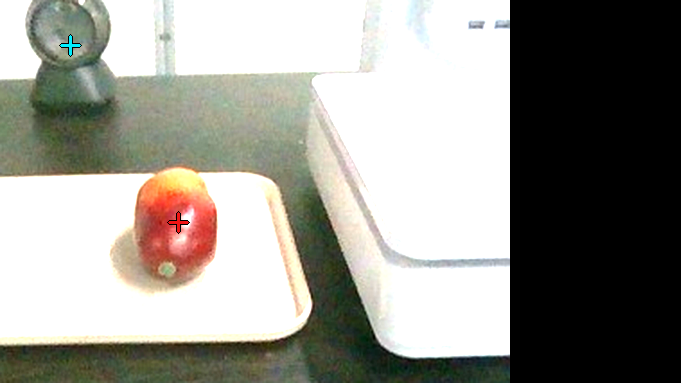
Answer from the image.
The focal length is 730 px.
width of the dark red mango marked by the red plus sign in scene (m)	0.06
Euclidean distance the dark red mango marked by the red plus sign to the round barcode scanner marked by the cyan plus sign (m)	0.38
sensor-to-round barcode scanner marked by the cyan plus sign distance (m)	0.79
